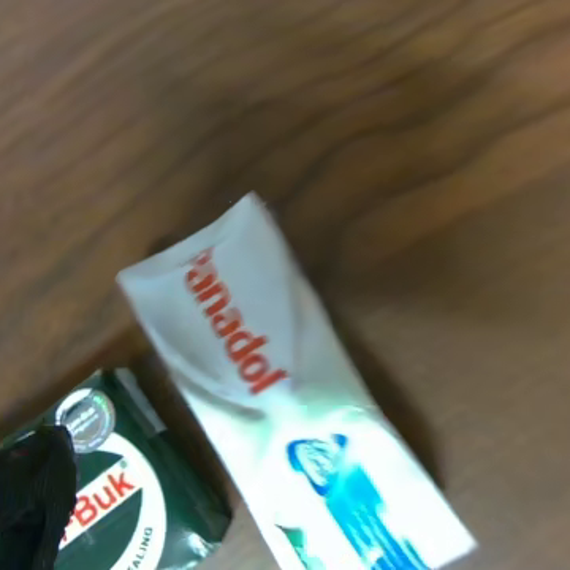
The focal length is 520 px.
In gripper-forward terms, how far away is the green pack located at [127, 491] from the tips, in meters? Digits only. 0.035
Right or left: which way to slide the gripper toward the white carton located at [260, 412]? left
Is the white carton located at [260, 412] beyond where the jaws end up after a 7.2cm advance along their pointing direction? No.
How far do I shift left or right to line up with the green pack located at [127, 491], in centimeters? 5.7 left
